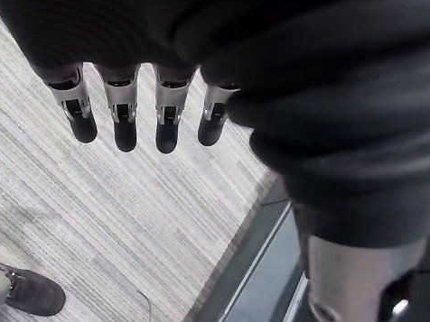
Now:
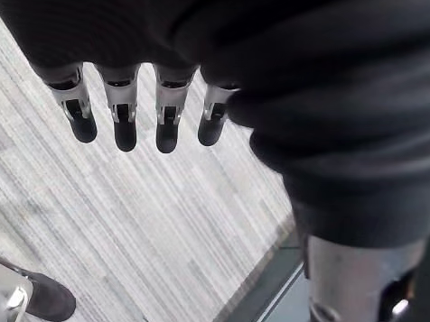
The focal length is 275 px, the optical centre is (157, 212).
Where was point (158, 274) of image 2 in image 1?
[146, 248]
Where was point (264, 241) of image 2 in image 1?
[245, 200]
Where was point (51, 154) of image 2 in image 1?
[19, 146]
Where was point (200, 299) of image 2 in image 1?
[190, 266]
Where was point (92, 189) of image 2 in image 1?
[67, 175]
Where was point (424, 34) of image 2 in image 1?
on the gripper
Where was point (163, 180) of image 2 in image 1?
[138, 156]
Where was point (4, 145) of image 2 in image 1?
out of view
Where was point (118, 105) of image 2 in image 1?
on the gripper
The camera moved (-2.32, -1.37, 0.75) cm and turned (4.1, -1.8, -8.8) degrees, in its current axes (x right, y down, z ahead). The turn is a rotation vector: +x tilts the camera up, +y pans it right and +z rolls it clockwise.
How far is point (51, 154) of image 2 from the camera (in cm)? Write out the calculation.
Same point in image 1: (19, 146)
Lens distortion: small
Corrected for the turn = (19, 146) rotated by (-4.1, 1.8, 8.8) degrees = (42, 148)
Parallax in x = 42 - 51 = -9 px, too small to triangulate
Depth by eye ~ 54.8 cm
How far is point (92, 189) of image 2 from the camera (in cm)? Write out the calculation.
Same point in image 1: (67, 175)
Lens distortion: small
Corrected for the turn = (67, 175) rotated by (-4.1, 1.8, 8.8) degrees = (82, 183)
Parallax in x = 82 - 92 = -10 px
Pixels from centre = 82 - 157 = -75 px
Depth = (focal length * move right - pixels from centre * move ahead) / parallax = (275 * (-2.32) - (-75) * 0.75) / (-10) = (-638 - (-56.25)) / (-10) = -581.75 / (-10) = 58.2 cm
